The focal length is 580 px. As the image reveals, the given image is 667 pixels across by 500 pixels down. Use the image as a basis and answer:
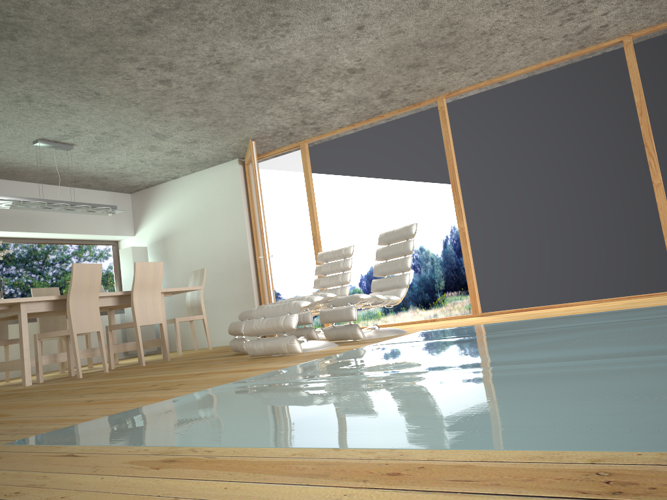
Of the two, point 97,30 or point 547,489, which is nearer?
point 547,489

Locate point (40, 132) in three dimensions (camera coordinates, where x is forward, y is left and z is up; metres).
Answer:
(5.83, 2.96, 1.01)

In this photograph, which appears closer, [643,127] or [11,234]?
[643,127]

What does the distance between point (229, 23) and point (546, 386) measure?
350cm

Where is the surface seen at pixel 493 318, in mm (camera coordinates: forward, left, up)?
(5395, -1494, -804)

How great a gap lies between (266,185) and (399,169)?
1800cm

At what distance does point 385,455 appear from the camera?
45.7 inches

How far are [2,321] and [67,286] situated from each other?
199 centimetres

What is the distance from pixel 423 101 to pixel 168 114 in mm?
2769

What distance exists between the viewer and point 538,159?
19.1 feet

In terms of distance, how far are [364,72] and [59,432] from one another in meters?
4.25

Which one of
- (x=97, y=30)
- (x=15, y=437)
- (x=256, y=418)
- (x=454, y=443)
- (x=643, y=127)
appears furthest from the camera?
(x=643, y=127)

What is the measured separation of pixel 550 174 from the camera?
577 centimetres

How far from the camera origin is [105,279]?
871cm

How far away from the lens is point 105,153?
268 inches

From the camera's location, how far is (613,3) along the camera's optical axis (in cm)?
475

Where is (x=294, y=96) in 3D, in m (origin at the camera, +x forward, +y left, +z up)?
(5.82, 0.39, 1.37)

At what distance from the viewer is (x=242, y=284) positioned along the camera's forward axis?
7629 mm

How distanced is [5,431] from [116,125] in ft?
13.8

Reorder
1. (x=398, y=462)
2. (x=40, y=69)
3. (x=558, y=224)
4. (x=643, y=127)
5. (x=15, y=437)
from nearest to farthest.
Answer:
1. (x=398, y=462)
2. (x=15, y=437)
3. (x=40, y=69)
4. (x=643, y=127)
5. (x=558, y=224)

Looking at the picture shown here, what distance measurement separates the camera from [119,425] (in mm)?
2037

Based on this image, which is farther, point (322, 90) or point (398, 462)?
point (322, 90)

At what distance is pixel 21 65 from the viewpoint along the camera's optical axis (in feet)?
14.5
